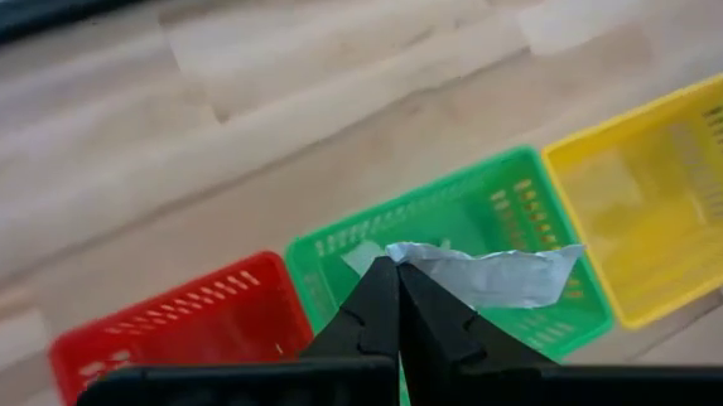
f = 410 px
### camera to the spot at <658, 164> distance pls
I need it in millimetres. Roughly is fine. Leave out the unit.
301

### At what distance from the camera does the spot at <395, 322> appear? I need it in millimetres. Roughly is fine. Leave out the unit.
73

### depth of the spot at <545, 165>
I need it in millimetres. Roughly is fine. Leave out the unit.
230

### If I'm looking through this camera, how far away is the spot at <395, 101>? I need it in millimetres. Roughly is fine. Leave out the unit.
288

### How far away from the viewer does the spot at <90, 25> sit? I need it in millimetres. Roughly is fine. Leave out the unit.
270

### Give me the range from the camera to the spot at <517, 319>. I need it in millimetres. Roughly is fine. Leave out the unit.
266

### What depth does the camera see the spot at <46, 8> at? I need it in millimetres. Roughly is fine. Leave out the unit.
256

